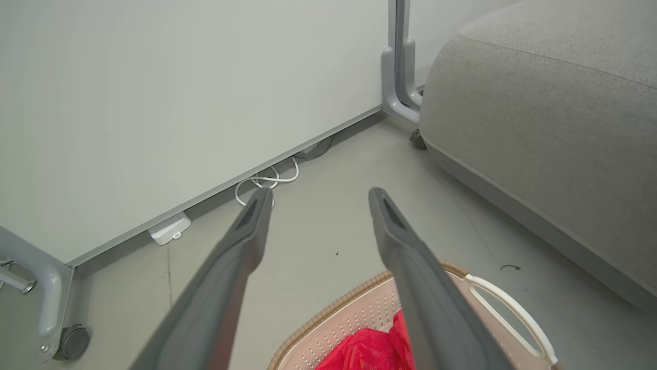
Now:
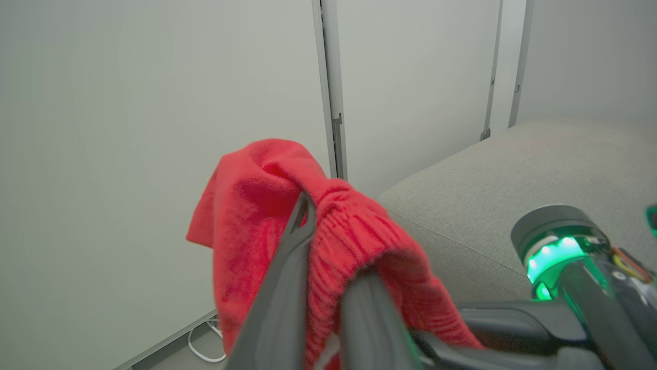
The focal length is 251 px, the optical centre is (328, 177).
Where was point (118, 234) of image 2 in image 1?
[144, 66]
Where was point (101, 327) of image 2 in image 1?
[149, 171]
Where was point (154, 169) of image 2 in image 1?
out of view
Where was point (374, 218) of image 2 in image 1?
moved
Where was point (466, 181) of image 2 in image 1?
[593, 0]
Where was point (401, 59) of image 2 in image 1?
out of view
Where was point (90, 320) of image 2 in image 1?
[136, 162]
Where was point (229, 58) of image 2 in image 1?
out of view
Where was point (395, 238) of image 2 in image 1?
moved
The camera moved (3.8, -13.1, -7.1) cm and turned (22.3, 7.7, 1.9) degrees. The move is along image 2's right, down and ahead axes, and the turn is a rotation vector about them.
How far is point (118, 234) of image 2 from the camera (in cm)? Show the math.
In image 1: (144, 66)
Lens distortion: too large to triangulate
Depth by eye: about 49.2 cm
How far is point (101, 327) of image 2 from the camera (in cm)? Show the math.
In image 1: (149, 171)
Lens distortion: too large to triangulate
Depth by eye: about 51.0 cm
